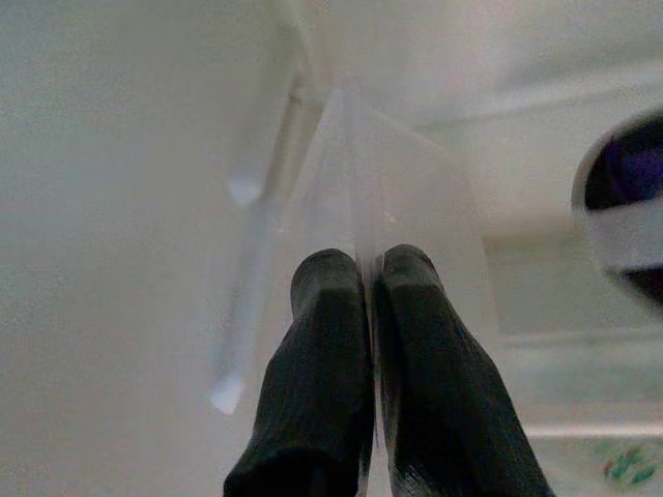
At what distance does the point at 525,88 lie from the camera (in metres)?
0.281

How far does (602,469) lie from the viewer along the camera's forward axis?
0.997 feet

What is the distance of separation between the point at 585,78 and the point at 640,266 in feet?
0.561

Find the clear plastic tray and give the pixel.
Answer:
(399, 198)

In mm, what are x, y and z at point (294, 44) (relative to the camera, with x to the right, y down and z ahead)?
(-24, -129, 266)

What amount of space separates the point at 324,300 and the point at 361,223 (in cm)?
4.6

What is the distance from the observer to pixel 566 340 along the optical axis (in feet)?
1.139

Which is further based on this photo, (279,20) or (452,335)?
(279,20)

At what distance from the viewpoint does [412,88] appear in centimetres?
28.8

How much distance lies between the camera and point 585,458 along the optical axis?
312 millimetres

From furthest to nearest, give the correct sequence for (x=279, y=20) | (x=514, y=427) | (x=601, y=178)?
(x=279, y=20), (x=601, y=178), (x=514, y=427)

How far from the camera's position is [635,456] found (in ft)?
1.003

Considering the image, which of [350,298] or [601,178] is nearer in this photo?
[350,298]

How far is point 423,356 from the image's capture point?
0.062 metres

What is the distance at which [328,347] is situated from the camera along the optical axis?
6.2cm

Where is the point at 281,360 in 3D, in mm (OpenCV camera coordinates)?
(-8, 17, 64)
